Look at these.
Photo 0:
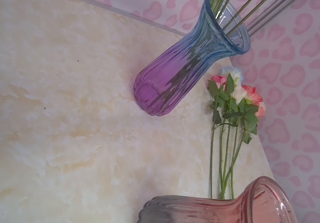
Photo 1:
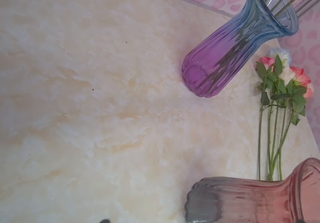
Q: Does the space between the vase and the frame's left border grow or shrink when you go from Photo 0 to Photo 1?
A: Grow.
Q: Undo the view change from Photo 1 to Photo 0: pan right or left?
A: Left.
